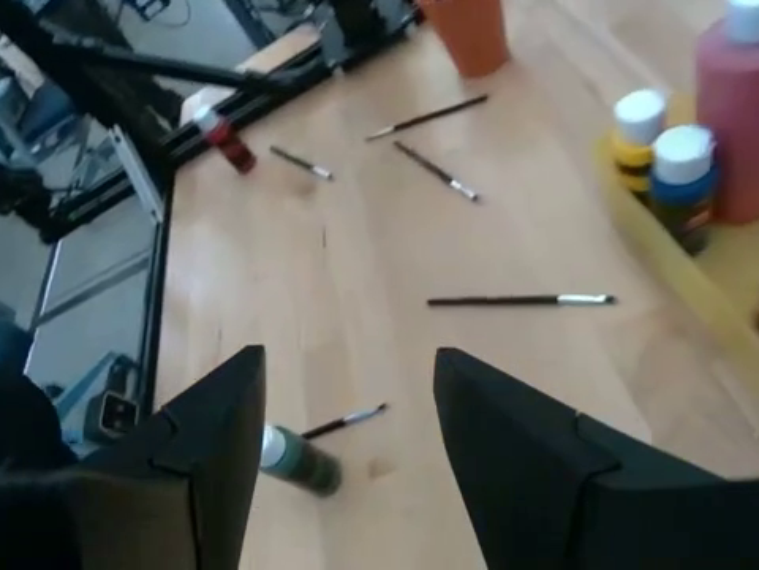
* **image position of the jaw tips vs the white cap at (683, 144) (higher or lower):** Lower.
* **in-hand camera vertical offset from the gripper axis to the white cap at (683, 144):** Up by 2.7 cm.
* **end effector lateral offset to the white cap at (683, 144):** Right by 20.2 cm.
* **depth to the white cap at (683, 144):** 28.8 cm.
